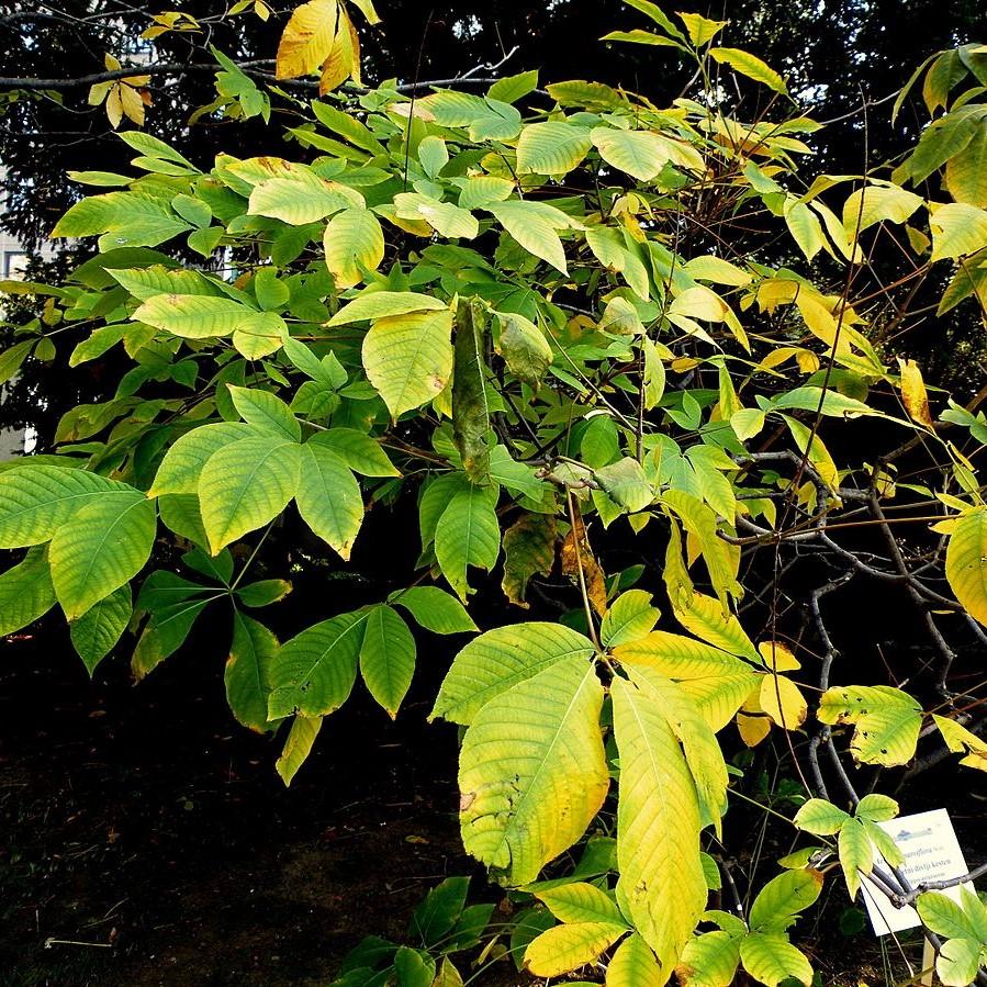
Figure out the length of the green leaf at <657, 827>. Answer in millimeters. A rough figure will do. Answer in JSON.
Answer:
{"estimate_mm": 148}
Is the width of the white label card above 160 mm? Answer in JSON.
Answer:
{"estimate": false}
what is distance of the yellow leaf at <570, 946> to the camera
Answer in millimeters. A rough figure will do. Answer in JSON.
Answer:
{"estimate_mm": 854}
